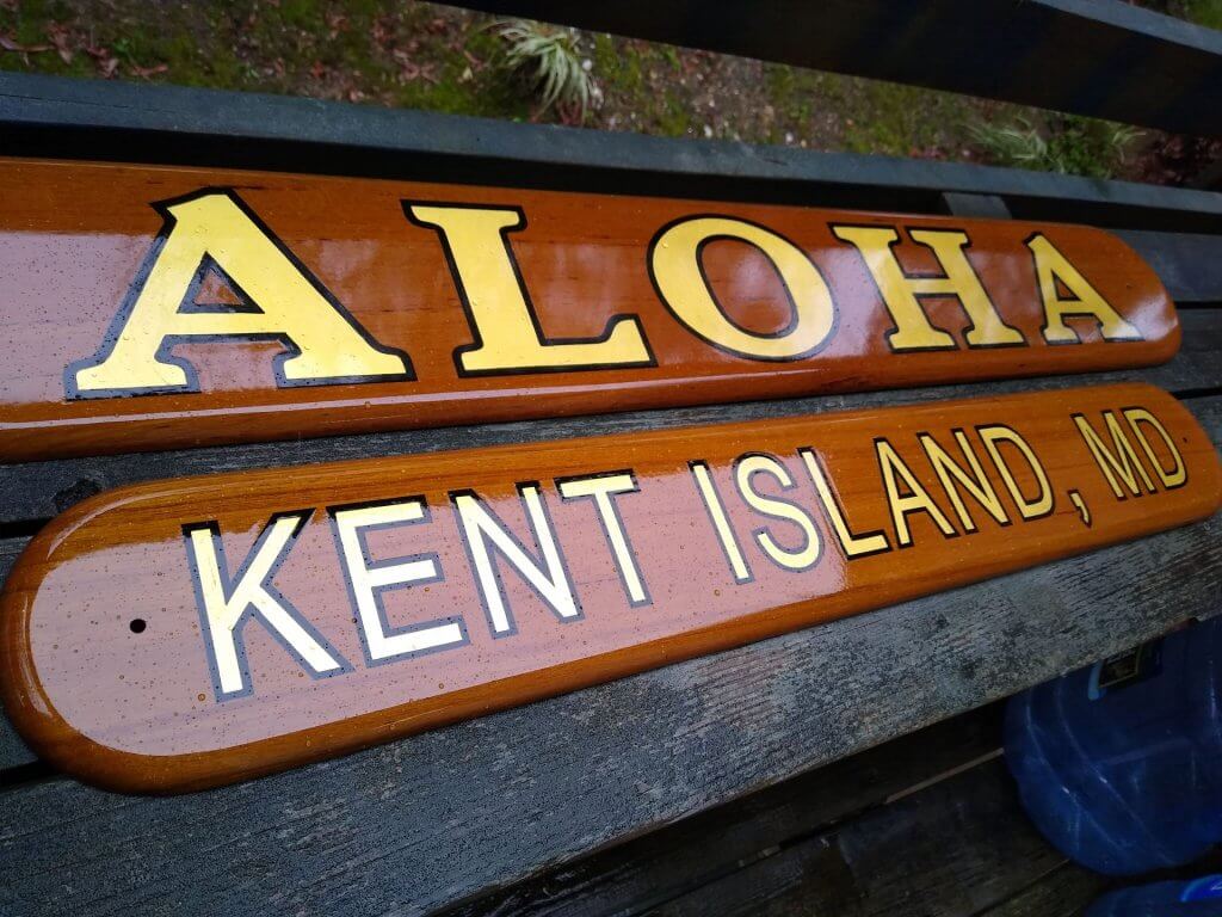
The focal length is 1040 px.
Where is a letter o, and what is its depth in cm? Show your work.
Position in the image: (705, 307)
Edges: (652, 246), (829, 332)
Size in pixels = sqrt((829 - 652)**2 + (332 - 246)**2) = 197 px
Physical size ~ 9.8 cm
Distance = focal length * physical size / size in pixels = 1040 * 9.8 / 197 = 51.7 cm
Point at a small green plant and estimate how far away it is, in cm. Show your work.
Position in the image: (1057, 145)
Edges: (973, 139), (1127, 148)
Size in pixels = sqrt((1127 - 973)**2 + (148 - 139)**2) = 154 px
Physical size ~ 24.2 cm
Distance = focal length * physical size / size in pixels = 1040 * 24.2 / 154 = 163.4 cm
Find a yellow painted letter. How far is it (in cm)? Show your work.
Position in the image: (260, 318)
Edges: (123, 306), (405, 355)
Size in pixels = sqrt((405 - 123)**2 + (355 - 306)**2) = 286 px
Physical size ~ 11.3 cm
Distance = focal length * physical size / size in pixels = 1040 * 11.3 / 286 = 41.1 cm
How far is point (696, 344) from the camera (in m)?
0.490
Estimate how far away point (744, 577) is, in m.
0.445
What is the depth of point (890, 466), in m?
0.500
